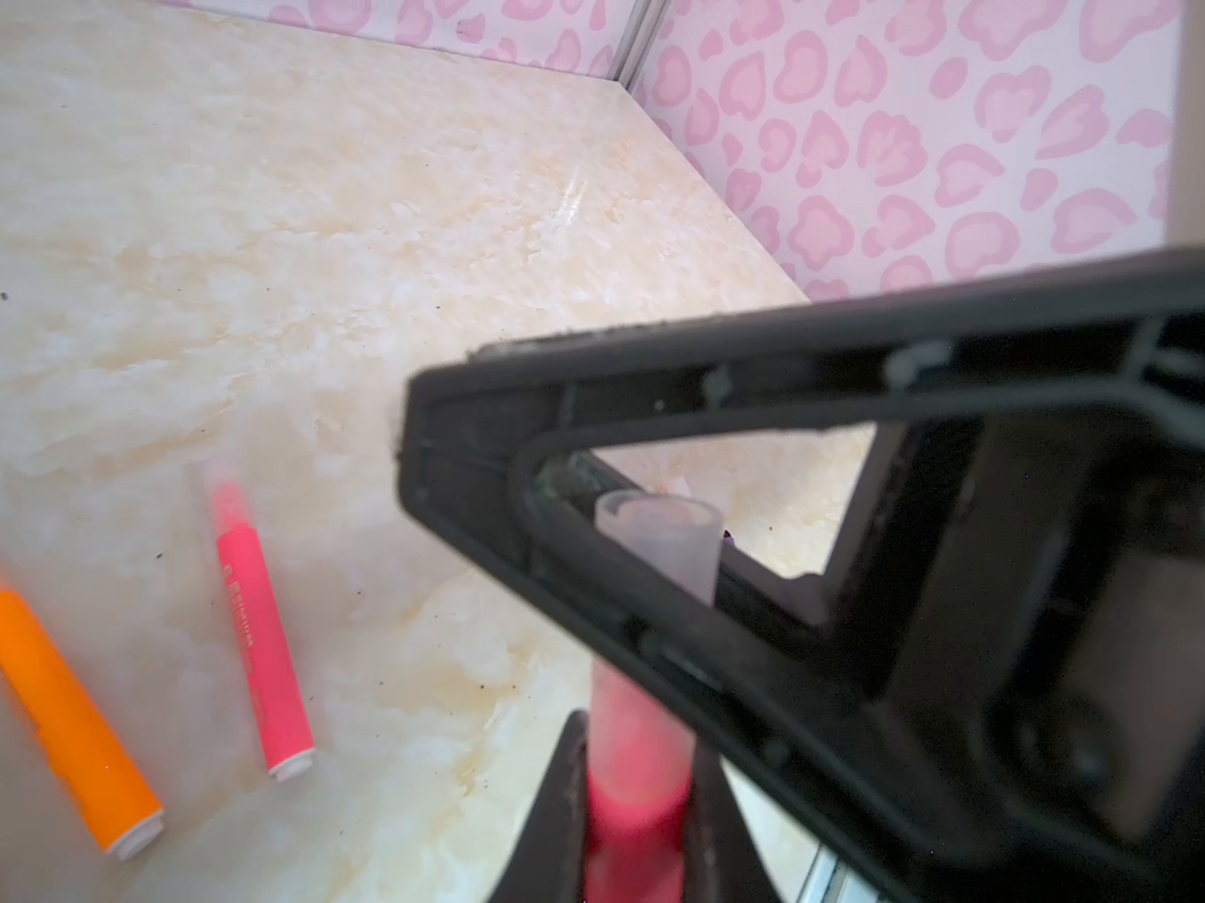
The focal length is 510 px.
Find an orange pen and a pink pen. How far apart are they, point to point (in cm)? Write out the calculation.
Orange pen: at (123, 813), depth ~ 16.6 cm
Pink pen: at (283, 725), depth ~ 19.6 cm
Gap in the image plane ~ 3.4 cm
Depth gap = 19.6 - 16.6 = 3.0 cm
Distance = sqrt(gap in the image plane**2 + depth gap**2) = sqrt(3.4**2 + 3.0**2) = 4.5 cm
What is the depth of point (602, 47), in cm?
72.0
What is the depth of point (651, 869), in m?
0.07
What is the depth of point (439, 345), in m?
0.34
